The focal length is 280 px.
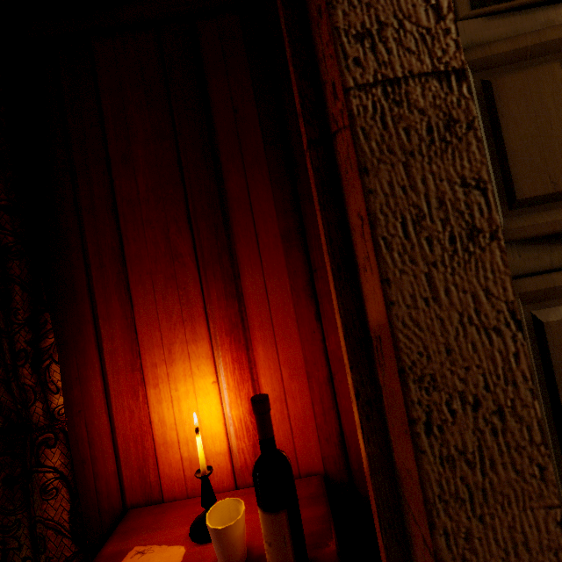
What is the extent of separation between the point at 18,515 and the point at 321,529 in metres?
1.06

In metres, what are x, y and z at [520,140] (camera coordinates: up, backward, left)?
(0.33, -0.65, -0.56)

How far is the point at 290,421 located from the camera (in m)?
1.14

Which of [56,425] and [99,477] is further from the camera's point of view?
[99,477]

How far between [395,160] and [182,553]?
4.03ft

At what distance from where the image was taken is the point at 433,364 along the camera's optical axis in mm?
481

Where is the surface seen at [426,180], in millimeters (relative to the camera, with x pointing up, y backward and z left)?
(177, -494, -256)

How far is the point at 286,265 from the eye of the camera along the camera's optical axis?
3.84ft

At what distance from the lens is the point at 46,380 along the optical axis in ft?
3.33

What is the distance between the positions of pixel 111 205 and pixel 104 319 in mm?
476

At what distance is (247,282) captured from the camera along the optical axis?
1.17 metres

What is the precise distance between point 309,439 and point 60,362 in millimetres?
1073

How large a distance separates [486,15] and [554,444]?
1.04 metres

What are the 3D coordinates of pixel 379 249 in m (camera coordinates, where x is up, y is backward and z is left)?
(0.05, -0.49, -0.17)

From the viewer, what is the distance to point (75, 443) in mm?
1146

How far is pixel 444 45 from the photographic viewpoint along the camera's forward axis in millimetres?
504

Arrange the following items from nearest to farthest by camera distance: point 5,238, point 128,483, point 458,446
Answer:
point 458,446
point 5,238
point 128,483

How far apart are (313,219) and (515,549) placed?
103 cm

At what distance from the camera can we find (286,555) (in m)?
0.69

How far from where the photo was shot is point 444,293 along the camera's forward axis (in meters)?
0.49

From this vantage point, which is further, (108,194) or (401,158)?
(108,194)

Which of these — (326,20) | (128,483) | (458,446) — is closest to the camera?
(458,446)
